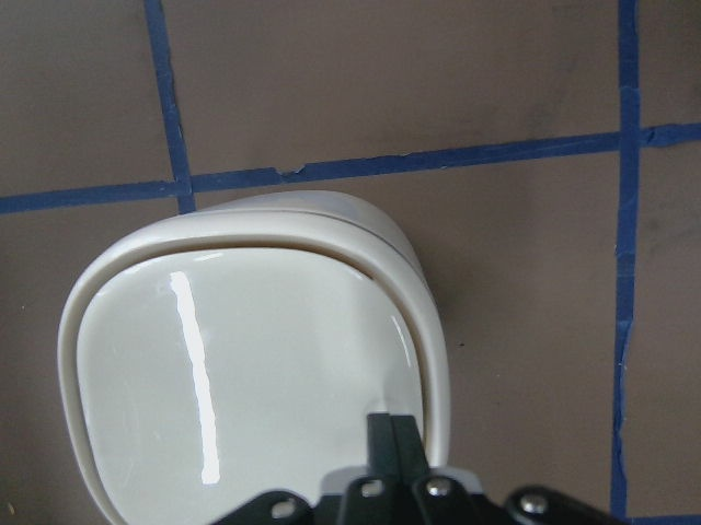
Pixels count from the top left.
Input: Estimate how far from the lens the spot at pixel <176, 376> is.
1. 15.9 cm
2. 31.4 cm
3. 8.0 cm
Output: 1. 15.9 cm
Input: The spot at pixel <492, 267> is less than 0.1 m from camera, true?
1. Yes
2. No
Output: 2. No
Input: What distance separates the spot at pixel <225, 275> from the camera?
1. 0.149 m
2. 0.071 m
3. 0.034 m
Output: 1. 0.149 m
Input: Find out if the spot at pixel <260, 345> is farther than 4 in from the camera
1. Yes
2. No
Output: 1. Yes
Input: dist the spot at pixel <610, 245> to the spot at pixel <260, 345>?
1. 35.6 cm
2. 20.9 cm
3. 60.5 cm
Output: 2. 20.9 cm
